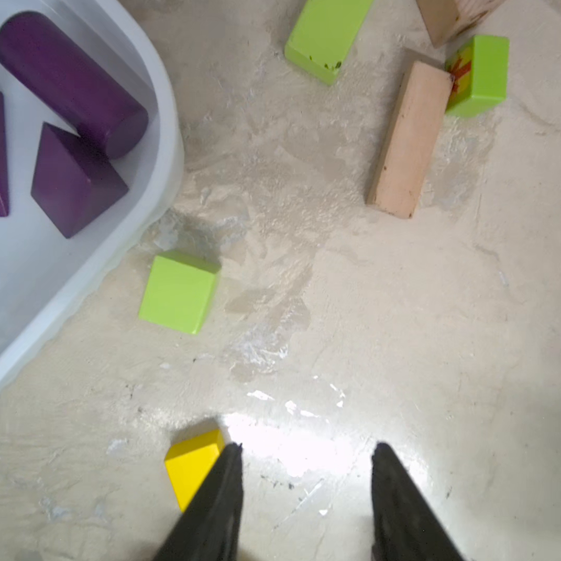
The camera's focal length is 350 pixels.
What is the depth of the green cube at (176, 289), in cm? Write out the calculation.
Actual size ≈ 3.0 cm
Opposite edges: (148, 281), (211, 301)
Apparent size = √((211 − 148)² + (301 − 281)²) = 66 px
Depth = focal length × actual size / apparent size = 350 × 3.0 / 66 = 15.9 cm
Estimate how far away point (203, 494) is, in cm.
7.5
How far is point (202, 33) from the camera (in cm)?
18.6
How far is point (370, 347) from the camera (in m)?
0.210
